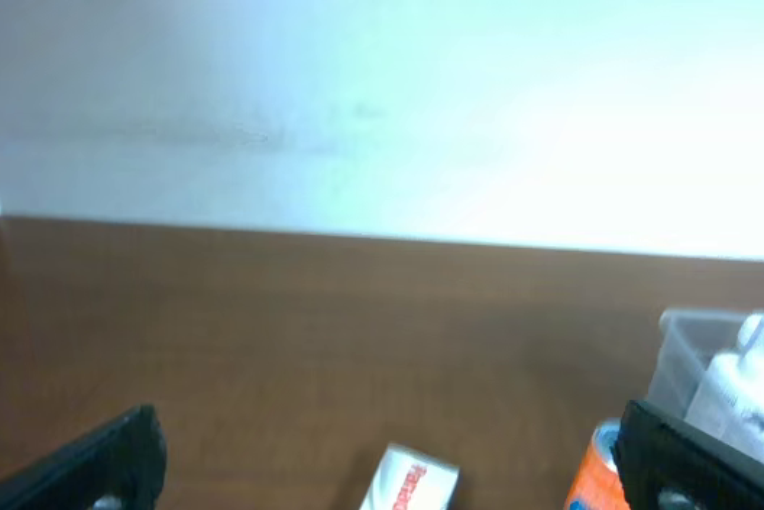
Input: Is the gripper's horizontal pixel coordinate larger or smaller than the white bottle at (751, 407)'s, when x is measured from the right edge of the camera image?
A: smaller
B: larger
Output: B
Input: A hand reaching in from which edge of the photo is less likely to knock the white bottle at (751, 407), left or right?
A: right
B: left
Output: B
